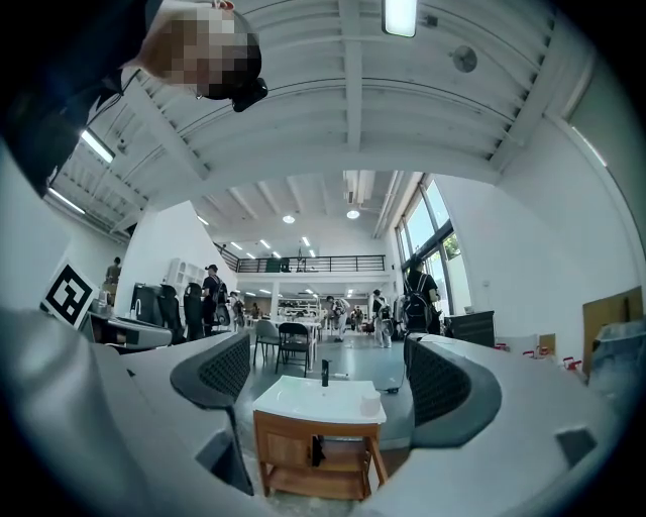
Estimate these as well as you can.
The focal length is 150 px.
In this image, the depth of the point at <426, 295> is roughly 1486 mm.
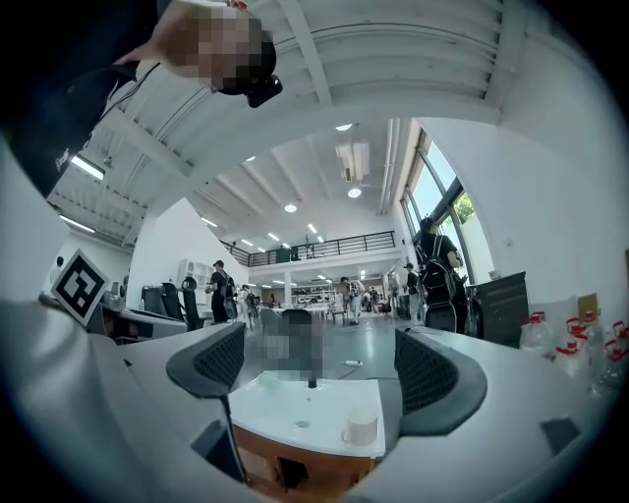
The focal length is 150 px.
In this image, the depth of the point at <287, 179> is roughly 5340 mm.
